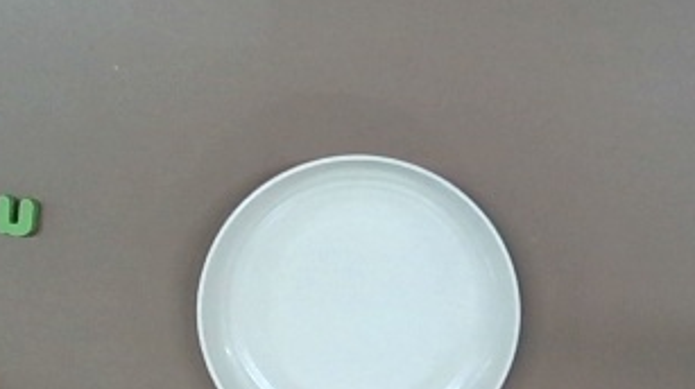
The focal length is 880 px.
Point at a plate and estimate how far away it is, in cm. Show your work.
Position in the image: (358, 313)
Opposite edges: (198, 312), (519, 312)
Span in pixels = 519 − 198 = 321 px
Real span ≈ 19.9 cm
Depth = focal length × real span ÷ span in pixels = 880 × 19.9 ÷ 321 = 54.6 cm
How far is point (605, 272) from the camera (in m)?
0.560
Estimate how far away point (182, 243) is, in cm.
55.5
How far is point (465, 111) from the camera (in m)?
0.540
